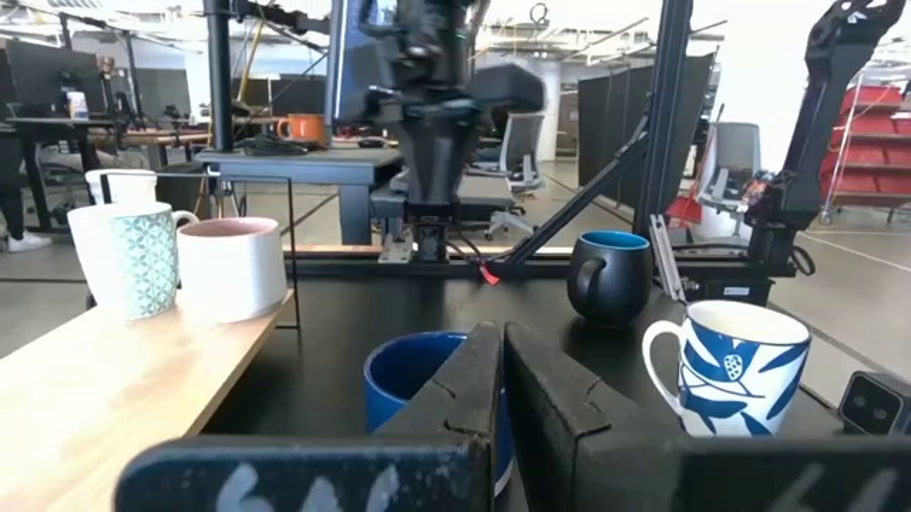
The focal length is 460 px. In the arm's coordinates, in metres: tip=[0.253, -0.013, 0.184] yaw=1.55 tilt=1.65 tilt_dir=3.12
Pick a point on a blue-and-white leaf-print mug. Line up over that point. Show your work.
Blue-and-white leaf-print mug: at (745, 342)
Spot straight below the gripper: below the picture
Offset right in the picture ≈ 0.187 m
Offset up in the picture ≈ 0.188 m
Picture right, in the arm's axes = (cos(yaw), sin(yaw)) = (cos(1.55), sin(1.55)) = (0.021, 1.000)
Picture up, in the arm's axes = (-sin(yaw), cos(yaw)) = (-1.000, 0.021)
Move = offset right × picture right + offset up × picture up = 0.187 × (0.021, 1.000) + 0.188 × (-1.000, 0.021) = (-0.184, 0.191) m
Goal = tip + move = (0.253, -0.013) + (-0.184, 0.191) = (0.069, 0.178) m
Length of the move = √((-0.184)² + 0.191²) = 0.265 m
Lined up to begin with (within 0.02 m)? 0.265 ≥ 0.02, so no
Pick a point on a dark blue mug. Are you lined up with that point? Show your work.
Dark blue mug: at (403, 363)
Spot straight below the gripper: below the picture
Offset right in the picture ≈ -0.051 m
Offset up in the picture ≈ 0.216 m
Picture right, in the arm's axes = (cos(yaw), sin(yaw)) = (cos(1.55), sin(1.55)) = (0.021, 1.000)
Picture up, in the arm's axes = (-sin(yaw), cos(yaw)) = (-1.000, 0.021)
Move = offset right × picture right + offset up × picture up = -0.051 × (0.021, 1.000) + 0.216 × (-1.000, 0.021) = (-0.217, -0.046) m
Goal = tip + move = (0.253, -0.013) + (-0.217, -0.046) = (0.036, -0.059) m
Length of the move = √((-0.217)² + (-0.046)²) = 0.222 m
Lined up (within 0.02 m)? 0.222 ≥ 0.02, so no
